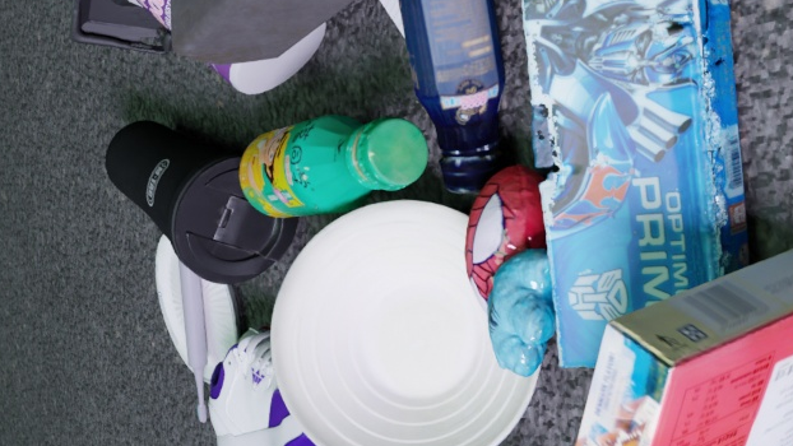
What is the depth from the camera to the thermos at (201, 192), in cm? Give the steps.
Edge pixels: (129, 123), (265, 271)
Physical size across the line of sight ≈ 17.2 cm
Size in the image = √((265 − 129)² + (271 − 123)²) = 201 px
Focal length ≈ 1170 px
Depth = focal length × physical size / size in the image = 1170 × 17.2 / 201 = 100.1 cm
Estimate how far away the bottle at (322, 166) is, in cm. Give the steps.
Edge pixels: (240, 186), (425, 140)
Physical size across the line of sight ≈ 13.1 cm
Size in the image = √((425 − 240)² + (186 − 140)²) = 191 px
Depth = focal length × physical size / size in the image = 1170 × 13.1 / 191 = 80.2 cm
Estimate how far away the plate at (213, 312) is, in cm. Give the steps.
Edge pixels: (162, 236), (207, 380)
Physical size across the line of sight ≈ 14.4 cm
Size in the image = √((207 − 162)² + (380 − 236)²) = 151 px
Depth = focal length × physical size / size in the image = 1170 × 14.4 / 151 = 111.6 cm
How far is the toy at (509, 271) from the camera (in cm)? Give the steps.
Edge pixels: (504, 168), (525, 376)
Physical size across the line of sight ≈ 12.0 cm
Size in the image = √((525 − 504)² + (376 − 168)²) = 209 px
Depth = focal length × physical size / size in the image = 1170 × 12.0 / 209 = 67.2 cm
